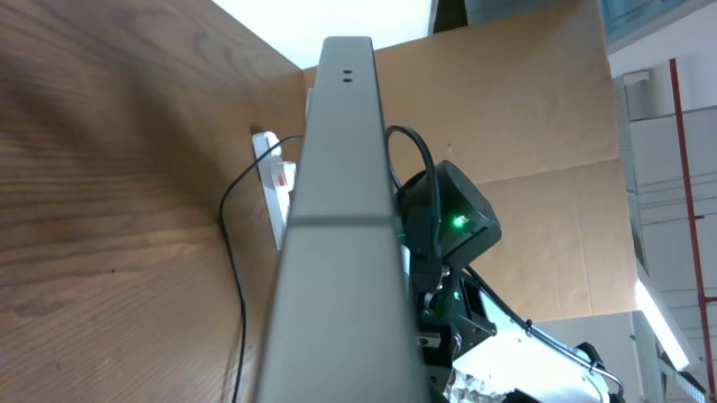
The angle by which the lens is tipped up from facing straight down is 81°.
